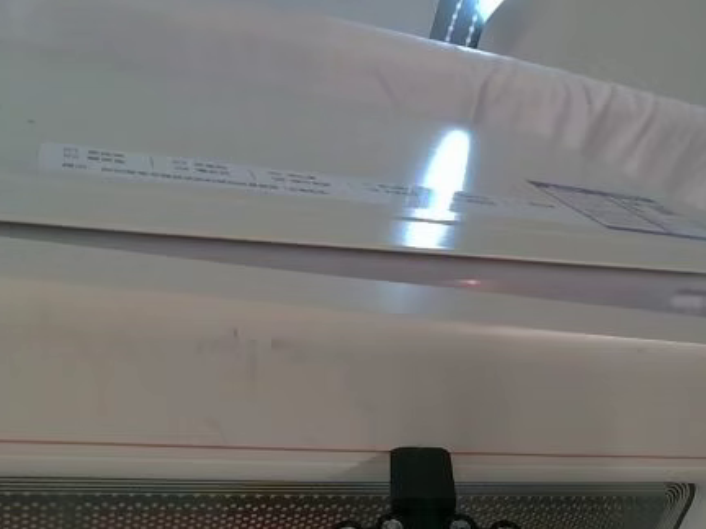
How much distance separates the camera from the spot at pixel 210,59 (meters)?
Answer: The camera is 0.457 meters from the spot at pixel 210,59.
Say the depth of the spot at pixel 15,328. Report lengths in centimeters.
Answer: It's roughly 15.6 centimeters from the lens.
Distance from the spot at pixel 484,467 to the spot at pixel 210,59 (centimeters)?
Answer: They're about 36.7 centimeters apart.
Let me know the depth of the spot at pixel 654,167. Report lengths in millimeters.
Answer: Around 654 millimeters.
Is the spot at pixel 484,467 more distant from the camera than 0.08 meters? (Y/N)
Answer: Y
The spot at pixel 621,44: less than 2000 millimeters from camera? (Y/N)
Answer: Y
